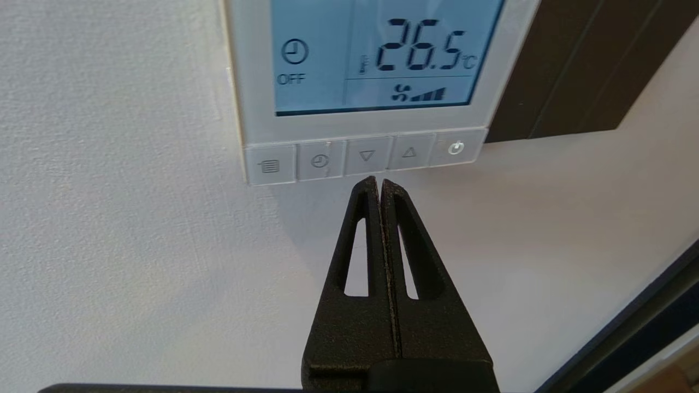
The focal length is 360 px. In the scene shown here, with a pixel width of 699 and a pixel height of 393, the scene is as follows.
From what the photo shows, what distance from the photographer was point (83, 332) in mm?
162

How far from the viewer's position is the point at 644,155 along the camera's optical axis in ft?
0.682

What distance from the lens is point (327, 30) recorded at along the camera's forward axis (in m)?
0.091

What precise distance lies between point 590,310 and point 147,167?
1.409ft

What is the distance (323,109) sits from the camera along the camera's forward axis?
0.105 m

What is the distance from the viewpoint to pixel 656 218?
10.77 inches

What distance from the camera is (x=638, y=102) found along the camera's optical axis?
0.570 feet

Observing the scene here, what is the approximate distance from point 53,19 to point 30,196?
2.33 inches

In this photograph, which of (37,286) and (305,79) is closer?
(305,79)

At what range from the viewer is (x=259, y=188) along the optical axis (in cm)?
13.8

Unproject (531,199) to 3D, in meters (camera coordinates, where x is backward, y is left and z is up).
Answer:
(-0.201, -0.102, 0.001)

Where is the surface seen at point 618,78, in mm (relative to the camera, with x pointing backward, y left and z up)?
(-143, -108, 50)

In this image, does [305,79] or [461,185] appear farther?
[461,185]

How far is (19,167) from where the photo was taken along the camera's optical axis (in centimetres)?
10.6

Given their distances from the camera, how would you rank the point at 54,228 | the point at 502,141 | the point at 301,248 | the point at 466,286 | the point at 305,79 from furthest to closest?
the point at 466,286
the point at 301,248
the point at 502,141
the point at 54,228
the point at 305,79

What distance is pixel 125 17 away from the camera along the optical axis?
3.54 inches

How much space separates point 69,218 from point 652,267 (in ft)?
1.494

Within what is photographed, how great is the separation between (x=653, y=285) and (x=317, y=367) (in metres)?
0.451

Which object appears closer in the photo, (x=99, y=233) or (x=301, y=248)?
(x=99, y=233)

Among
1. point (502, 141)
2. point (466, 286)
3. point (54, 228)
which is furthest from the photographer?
point (466, 286)

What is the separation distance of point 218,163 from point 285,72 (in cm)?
4.8

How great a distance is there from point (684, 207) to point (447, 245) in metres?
0.216

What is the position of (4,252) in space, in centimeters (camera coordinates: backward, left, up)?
(-12.3, 12.2, -1.8)
